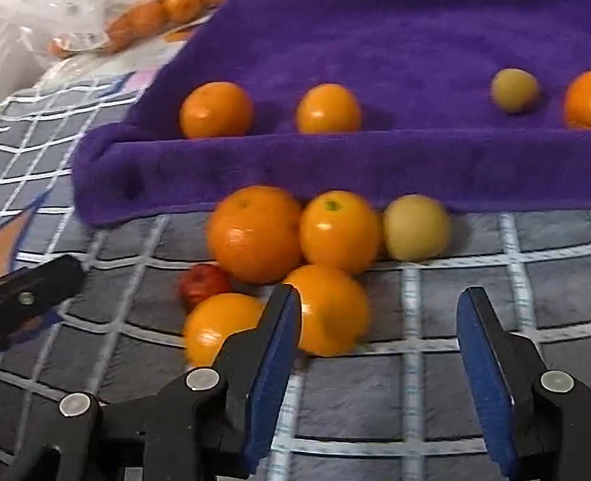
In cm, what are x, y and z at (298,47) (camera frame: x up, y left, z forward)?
(14.2, 0.1, 30.5)

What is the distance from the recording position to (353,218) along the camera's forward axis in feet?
0.52

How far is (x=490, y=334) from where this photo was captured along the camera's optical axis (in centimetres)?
8.8

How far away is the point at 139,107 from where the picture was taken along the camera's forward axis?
0.24 metres

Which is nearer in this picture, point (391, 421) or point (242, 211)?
point (391, 421)

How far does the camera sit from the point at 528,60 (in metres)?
0.23

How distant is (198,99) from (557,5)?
0.27 metres

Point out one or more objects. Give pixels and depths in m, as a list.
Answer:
- purple towel (419, 43): 0.270 m
- small red fruit (204, 283): 0.172 m
- checked blanket (547, 271): 0.151 m
- pale yellow fruit (417, 226): 0.159 m

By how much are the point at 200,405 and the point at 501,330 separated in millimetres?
65

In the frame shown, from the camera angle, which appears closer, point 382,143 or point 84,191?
point 382,143

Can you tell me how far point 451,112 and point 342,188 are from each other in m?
0.09

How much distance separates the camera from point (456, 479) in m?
0.11

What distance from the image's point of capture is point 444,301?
0.16m

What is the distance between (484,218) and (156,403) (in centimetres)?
15.1

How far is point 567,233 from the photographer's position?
159 millimetres

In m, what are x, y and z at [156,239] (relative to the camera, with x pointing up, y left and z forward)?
(-0.001, 0.072, 0.217)

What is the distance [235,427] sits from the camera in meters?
0.07

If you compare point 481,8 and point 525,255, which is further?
point 481,8
